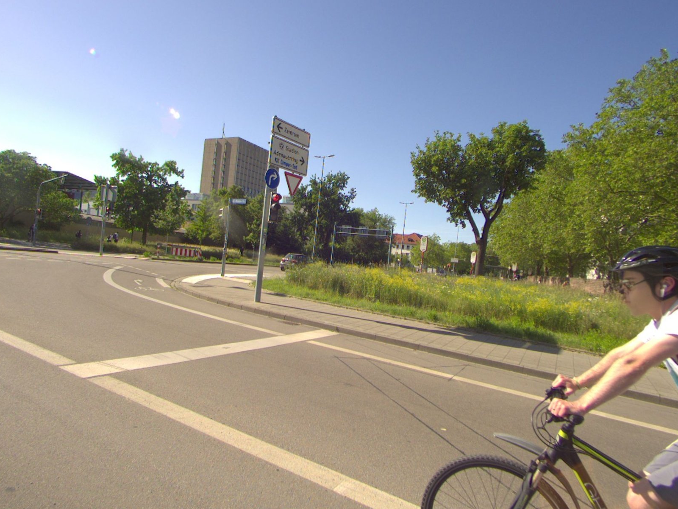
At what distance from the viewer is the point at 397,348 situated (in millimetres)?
8859

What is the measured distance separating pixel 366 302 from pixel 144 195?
143 ft

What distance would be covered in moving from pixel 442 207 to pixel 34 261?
2156 cm

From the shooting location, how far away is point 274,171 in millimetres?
12240

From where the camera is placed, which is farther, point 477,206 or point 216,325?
point 477,206

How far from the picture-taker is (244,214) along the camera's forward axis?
69.6 meters

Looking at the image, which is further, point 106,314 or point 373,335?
point 373,335

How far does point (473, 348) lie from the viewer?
9.23 m

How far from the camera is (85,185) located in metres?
74.0

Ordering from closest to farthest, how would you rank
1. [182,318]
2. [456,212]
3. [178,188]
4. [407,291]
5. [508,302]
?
[182,318]
[508,302]
[407,291]
[456,212]
[178,188]

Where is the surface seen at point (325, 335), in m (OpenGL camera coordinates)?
(-0.30, -1.71, -9.17)

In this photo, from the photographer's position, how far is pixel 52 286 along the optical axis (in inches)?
425

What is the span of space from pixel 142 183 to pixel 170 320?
154 ft

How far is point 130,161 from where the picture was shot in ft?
165

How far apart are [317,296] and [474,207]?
593 inches

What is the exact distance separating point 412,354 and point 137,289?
29.6ft

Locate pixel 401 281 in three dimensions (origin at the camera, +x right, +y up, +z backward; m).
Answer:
(2.25, -0.92, -15.13)

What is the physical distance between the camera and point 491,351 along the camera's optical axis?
9.09 m

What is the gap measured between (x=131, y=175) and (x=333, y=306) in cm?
4987

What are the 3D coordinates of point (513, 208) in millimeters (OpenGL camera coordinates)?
(20468, 5217, -50483)

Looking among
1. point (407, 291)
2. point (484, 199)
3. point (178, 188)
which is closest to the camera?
point (407, 291)

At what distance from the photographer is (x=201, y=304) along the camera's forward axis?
37.0 ft

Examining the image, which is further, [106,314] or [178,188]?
[178,188]
